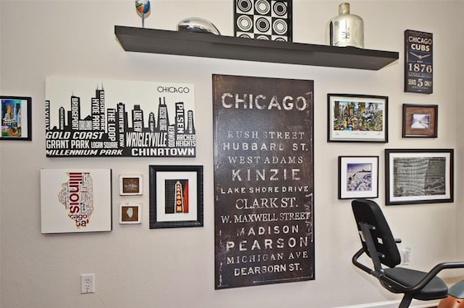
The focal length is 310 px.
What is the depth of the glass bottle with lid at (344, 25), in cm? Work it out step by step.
Endpoints: (345, 2), (345, 47)
Physical span ≈ 32.2 cm
Span in the image = 47 - 2 = 45 px
Distance = focal length * physical span / span in the image = 310 * 32.2 / 45 = 221.8 cm
